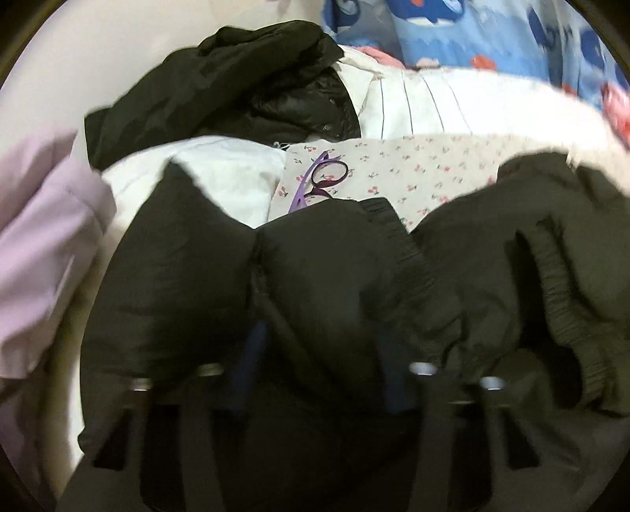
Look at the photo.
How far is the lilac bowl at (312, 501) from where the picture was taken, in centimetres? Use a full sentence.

No lilac bowl in view, so I can't say.

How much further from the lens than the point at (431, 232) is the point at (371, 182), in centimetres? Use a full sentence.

How much farther the point at (371, 182) is than the point at (431, 232) from the camera: 13 centimetres.

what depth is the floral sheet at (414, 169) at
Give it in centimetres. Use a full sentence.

The distance between the lens and the floral sheet at (414, 169) is 28 centimetres.

